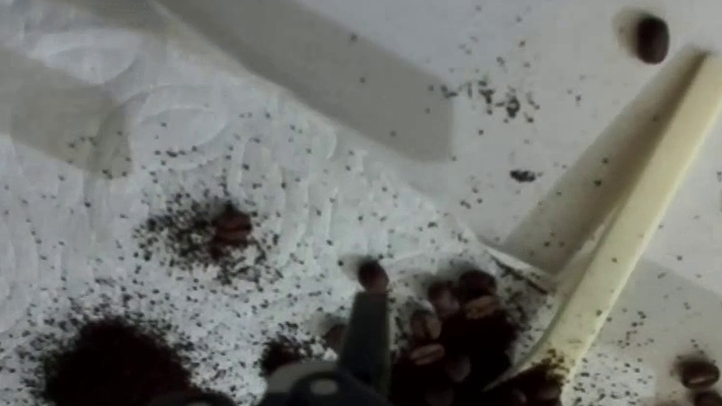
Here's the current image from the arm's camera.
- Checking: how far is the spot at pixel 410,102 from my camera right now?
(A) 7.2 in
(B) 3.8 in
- (A)
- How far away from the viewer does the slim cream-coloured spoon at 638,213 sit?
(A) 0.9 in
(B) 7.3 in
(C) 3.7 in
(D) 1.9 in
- (B)
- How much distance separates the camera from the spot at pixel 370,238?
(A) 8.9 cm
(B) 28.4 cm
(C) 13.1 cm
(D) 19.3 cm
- (D)
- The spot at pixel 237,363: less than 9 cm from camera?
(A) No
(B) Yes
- (A)
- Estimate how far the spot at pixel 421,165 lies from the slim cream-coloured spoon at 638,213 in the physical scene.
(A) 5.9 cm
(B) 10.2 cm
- (A)
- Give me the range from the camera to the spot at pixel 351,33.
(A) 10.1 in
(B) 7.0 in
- (B)
